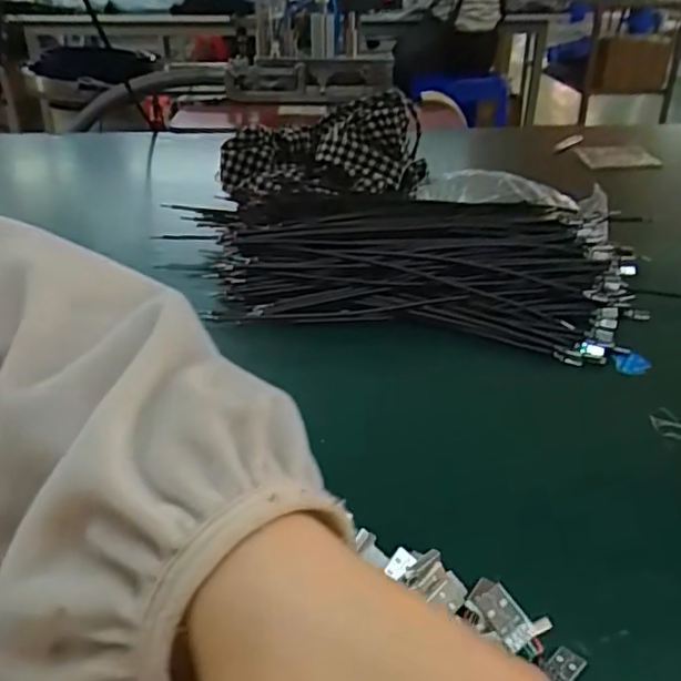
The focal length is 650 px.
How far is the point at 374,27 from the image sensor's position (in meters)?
1.42

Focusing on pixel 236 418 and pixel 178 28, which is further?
pixel 178 28

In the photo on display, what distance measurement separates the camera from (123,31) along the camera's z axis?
204.9 centimetres

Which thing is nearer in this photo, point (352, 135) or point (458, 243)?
point (458, 243)

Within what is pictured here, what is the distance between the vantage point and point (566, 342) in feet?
1.45

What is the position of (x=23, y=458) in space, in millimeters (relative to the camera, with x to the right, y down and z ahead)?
(-84, 31, 172)

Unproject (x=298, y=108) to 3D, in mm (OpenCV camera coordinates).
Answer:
(-62, -348, 972)

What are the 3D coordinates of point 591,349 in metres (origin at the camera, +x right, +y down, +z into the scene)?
(0.169, 0.006, 0.437)

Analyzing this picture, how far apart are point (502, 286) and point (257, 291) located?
0.20 m

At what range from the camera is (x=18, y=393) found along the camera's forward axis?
0.17m

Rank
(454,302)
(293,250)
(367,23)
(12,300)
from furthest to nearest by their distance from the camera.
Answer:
(367,23), (293,250), (454,302), (12,300)

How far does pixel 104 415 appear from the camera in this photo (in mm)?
151

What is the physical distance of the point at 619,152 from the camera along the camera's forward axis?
688 mm

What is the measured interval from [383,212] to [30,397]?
41.5cm

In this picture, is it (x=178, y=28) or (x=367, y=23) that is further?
(x=178, y=28)

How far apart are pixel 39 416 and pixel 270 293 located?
1.200 feet

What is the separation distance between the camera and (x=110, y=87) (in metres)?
1.11

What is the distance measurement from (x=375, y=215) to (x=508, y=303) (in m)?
0.14

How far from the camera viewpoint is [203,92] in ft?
3.53

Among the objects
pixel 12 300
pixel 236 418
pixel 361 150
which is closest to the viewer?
pixel 236 418

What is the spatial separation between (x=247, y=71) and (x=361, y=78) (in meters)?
0.18

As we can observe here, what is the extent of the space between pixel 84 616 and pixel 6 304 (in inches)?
3.72

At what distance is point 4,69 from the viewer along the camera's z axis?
2085mm
